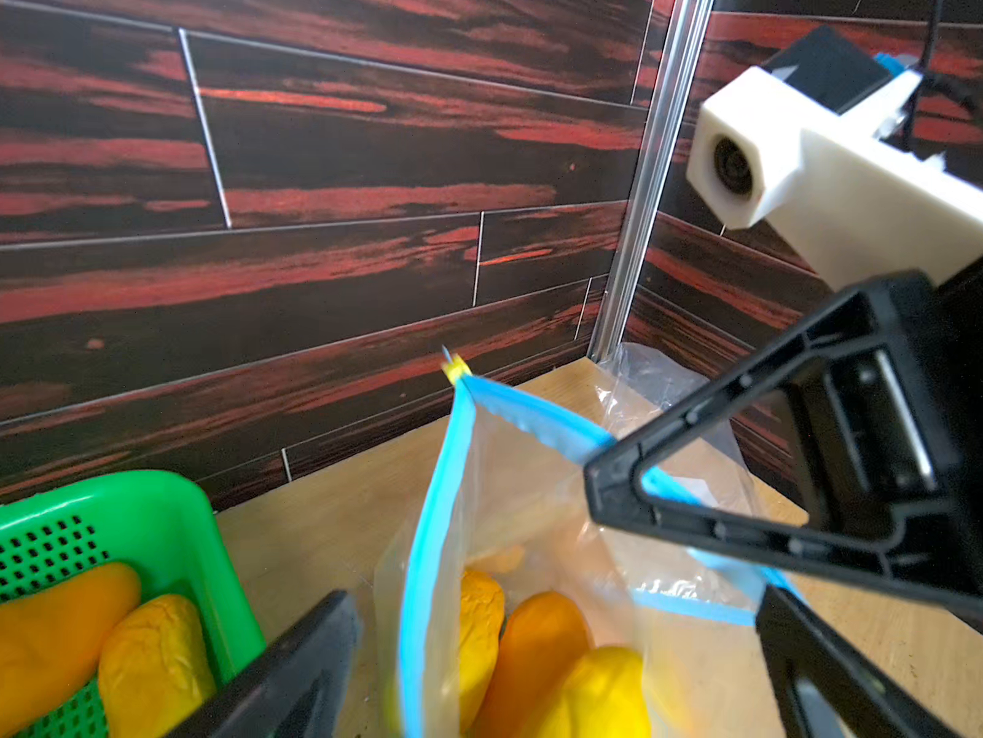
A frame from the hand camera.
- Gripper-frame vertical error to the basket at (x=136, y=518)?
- 134 millimeters down.
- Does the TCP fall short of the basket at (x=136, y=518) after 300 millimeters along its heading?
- Nope.
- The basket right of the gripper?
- Nope.
